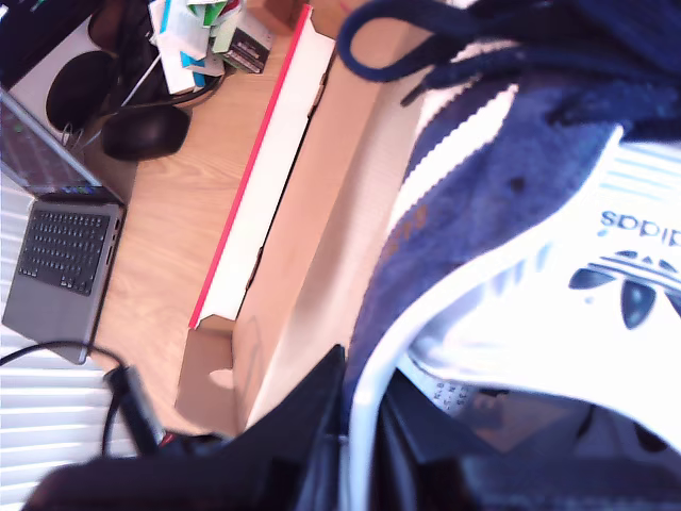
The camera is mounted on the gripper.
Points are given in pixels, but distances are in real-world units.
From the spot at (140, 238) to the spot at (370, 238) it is 0.450 meters.
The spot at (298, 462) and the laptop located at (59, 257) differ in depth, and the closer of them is the spot at (298, 462).
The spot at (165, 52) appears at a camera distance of 0.605 meters.
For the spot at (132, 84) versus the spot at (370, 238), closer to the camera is the spot at (370, 238).
